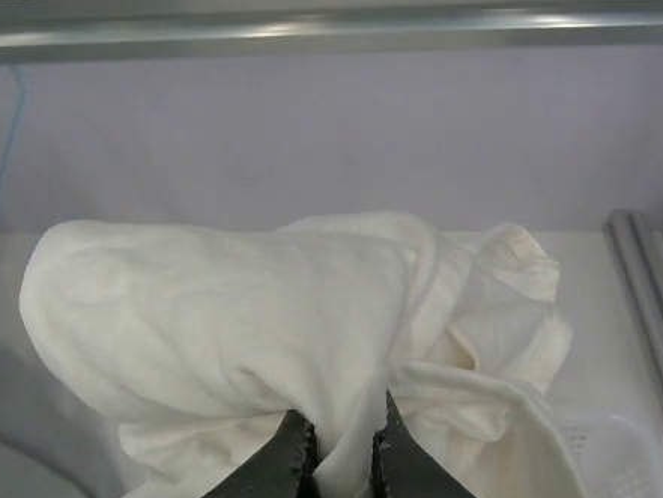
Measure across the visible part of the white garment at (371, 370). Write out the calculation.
Physical span ≈ 14.8 cm
Edges: (53, 372), (557, 369)
Span in the image = √((557 − 53)² + (372 − 369)²) = 504 px
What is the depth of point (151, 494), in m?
0.151
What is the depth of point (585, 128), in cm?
66.0
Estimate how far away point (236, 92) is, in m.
0.633
